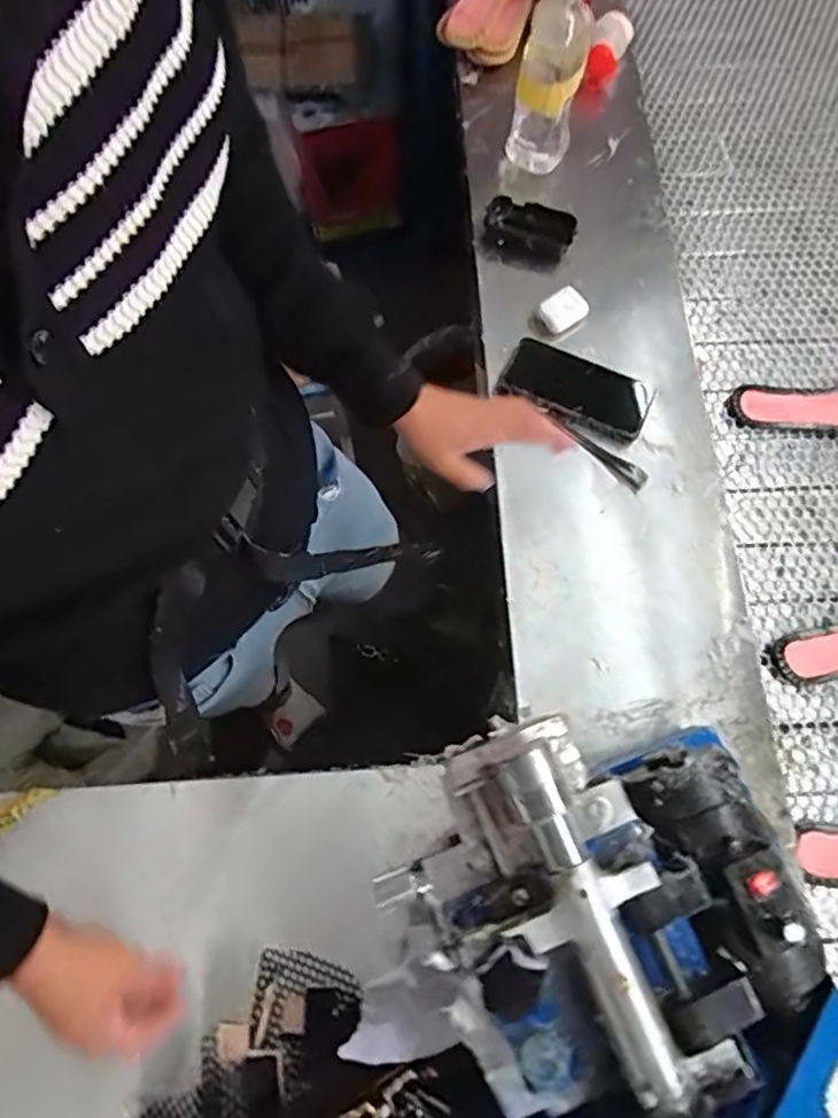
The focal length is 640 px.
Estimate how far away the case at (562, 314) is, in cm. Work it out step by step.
Opposite edges: (541, 326), (583, 296)
Physical size parallel to the image plane ≈ 6.1 cm
Apparent size = √((583 − 541)² + (326 − 296)²) = 52 px
Depth = focal length × physical size ÷ apparent size = 640 × 6.1 ÷ 52 = 75.1 cm
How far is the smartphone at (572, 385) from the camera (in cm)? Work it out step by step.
Opposite edges: (508, 360), (645, 419)
Physical size parallel to the image plane ≈ 17.1 cm
Apparent size = √((645 − 508)² + (419 − 360)²) = 149 px
Depth = focal length × physical size ÷ apparent size = 640 × 17.1 ÷ 149 = 73.4 cm
